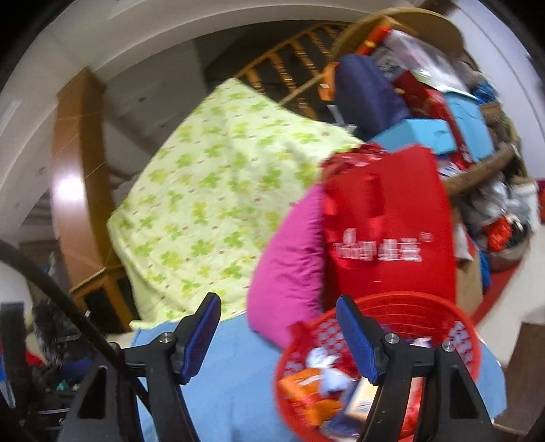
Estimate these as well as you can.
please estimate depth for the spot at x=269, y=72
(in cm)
Looks like 132 cm.
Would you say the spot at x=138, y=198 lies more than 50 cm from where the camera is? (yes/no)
yes
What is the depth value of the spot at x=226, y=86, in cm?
It's roughly 114 cm from the lens.
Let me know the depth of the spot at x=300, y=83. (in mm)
It's about 1297 mm away.
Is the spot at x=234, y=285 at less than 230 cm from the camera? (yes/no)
yes
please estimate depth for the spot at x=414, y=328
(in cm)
Maybe 24 cm.
